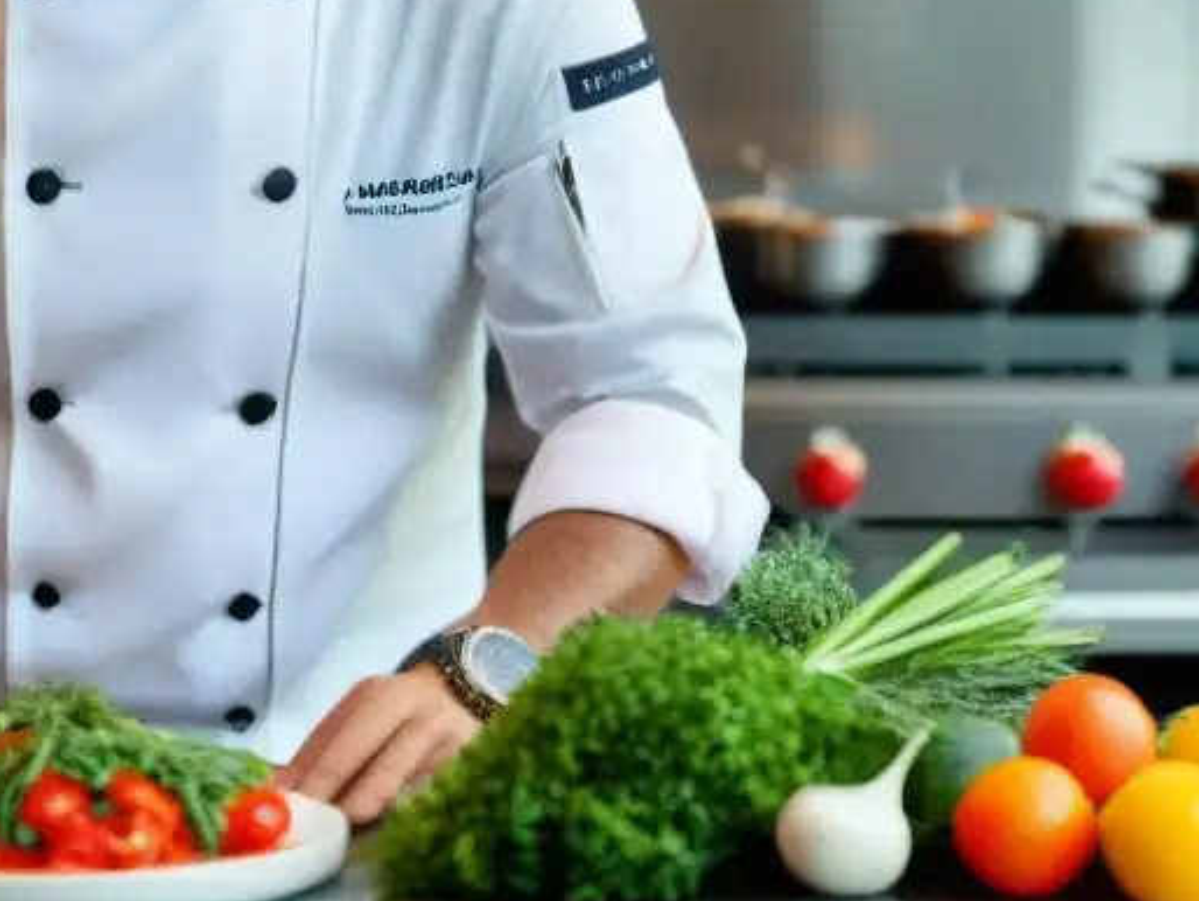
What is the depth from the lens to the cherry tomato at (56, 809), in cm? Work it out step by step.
Edge pixels: (19, 811), (93, 811)
True size parallel to the image plane ≈ 3.4 cm
Size in pixels = 93 − 19 = 74 px
Focal length ≈ 3140 px
Distance = focal length × true size / size in pixels = 3140 × 3.4 / 74 = 144.3 cm
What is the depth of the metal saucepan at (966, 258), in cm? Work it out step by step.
Edge pixels: (898, 240), (1049, 257)
True size parallel to the image plane ≈ 17.2 cm
Size in pixels = √((1049 − 898)² + (257 − 240)²) = 152 px
Distance = focal length × true size / size in pixels = 3140 × 17.2 / 152 = 355.3 cm
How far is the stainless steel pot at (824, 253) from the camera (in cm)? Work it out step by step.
Edge pixels: (755, 252), (888, 252)
True size parallel to the image plane ≈ 15.0 cm
Size in pixels = 888 − 755 = 133 px
Distance = focal length × true size / size in pixels = 3140 × 15.0 / 133 = 354.1 cm
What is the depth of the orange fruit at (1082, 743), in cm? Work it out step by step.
Edge pixels: (1045, 689), (1147, 764)
True size parallel to the image plane ≈ 6.3 cm
Size in pixels = √((1147 − 1045)² + (764 − 689)²) = 127 px
Distance = focal length × true size / size in pixels = 3140 × 6.3 / 127 = 155.8 cm
